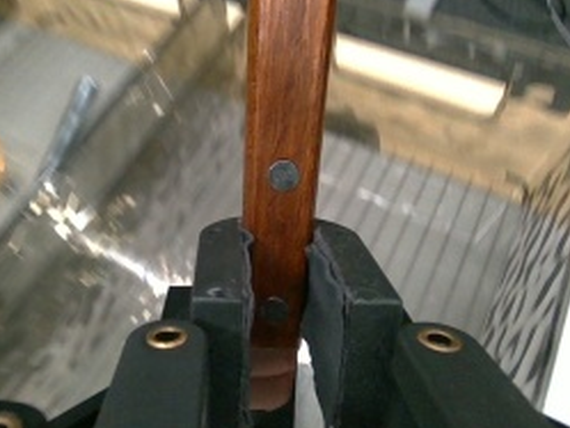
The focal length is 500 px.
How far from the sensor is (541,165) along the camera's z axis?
0.824ft

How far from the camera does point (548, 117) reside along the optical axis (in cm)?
23.1

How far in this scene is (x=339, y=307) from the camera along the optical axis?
0.248 feet

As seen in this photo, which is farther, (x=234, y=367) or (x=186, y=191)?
(x=186, y=191)

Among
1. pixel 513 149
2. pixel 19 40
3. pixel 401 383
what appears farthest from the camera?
pixel 19 40

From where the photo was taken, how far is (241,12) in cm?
24.7

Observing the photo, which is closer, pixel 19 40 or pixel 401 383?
pixel 401 383

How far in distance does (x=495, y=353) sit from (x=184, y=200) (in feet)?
0.498

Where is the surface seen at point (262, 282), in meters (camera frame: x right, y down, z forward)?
(-0.004, 0.013, 0.093)

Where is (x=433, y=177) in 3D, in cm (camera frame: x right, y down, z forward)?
(7.6, -1.9, 26.9)

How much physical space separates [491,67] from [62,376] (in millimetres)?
225

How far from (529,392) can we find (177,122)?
6.96 inches

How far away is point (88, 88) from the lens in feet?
0.975

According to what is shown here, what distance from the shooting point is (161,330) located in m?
0.068

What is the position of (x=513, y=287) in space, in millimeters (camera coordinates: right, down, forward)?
(93, 30, 215)

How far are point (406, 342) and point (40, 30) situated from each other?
34.3 cm

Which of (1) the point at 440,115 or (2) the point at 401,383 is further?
(1) the point at 440,115

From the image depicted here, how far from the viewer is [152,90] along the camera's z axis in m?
0.214

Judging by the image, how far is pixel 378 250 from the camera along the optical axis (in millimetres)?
247

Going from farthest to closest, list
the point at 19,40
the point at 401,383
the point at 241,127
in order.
the point at 19,40 → the point at 241,127 → the point at 401,383

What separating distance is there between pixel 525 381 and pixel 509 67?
0.131 m

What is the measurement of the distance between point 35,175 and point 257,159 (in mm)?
223

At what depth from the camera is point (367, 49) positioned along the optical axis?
0.247 m
